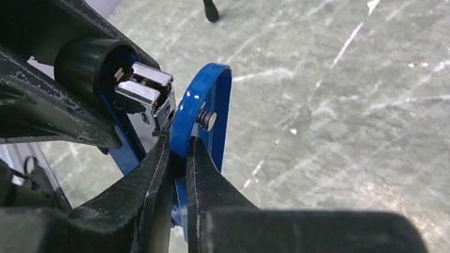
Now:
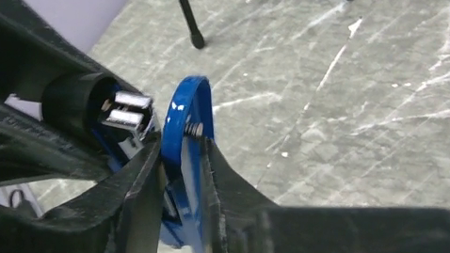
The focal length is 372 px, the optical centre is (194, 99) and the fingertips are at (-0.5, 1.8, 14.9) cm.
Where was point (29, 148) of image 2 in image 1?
[39, 105]
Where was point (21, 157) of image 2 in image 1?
[31, 115]
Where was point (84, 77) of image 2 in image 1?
[100, 41]
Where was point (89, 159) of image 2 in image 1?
[96, 123]
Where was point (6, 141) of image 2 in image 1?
[17, 96]
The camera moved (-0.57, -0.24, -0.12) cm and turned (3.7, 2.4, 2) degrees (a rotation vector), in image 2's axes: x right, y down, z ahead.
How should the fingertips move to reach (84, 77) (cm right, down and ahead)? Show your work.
In image 1: (100, 41)
Lens distortion: small
With the camera's turn undone = (100, 41) rotated by (-3.7, -2.4, -2) degrees = (82, 68)
Parallax in y = 68 - 77 = -9 px, too small to triangulate
Depth ~ 14.8 cm
Right of the camera = (x - centre x) * depth / focal length = (84 - 194) * 14.8 / 372 = -4.4 cm
Down from the camera = (y - centre y) * depth / focal length = (77 - 99) * 14.8 / 372 = -0.9 cm
Offset = (right, down, depth) - fingertips = (-4.4, -0.9, 14.8) - (-0.5, 1.8, 14.9) = (-3.9, -2.7, -0.1) cm
Between the fingers? no
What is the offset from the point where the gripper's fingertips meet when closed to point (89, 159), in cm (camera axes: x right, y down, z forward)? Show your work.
In image 1: (96, 123)
Lens distortion: small
With the camera's turn undone = (96, 123) rotated by (-3.7, -2.4, -2) degrees = (80, 151)
Parallax in x = 80 - 89 = -9 px, too small to triangulate
Depth ~ 14.2 cm
Right of the camera = (x - centre x) * depth / focal length = (89 - 194) * 14.2 / 372 = -4.0 cm
Down from the camera = (y - centre y) * depth / focal length = (159 - 99) * 14.2 / 372 = 2.3 cm
Offset = (right, down, depth) - fingertips = (-4.0, 2.3, 14.2) - (-0.5, 1.8, 14.9) = (-3.5, 0.5, -0.7) cm
Between the fingers? maybe
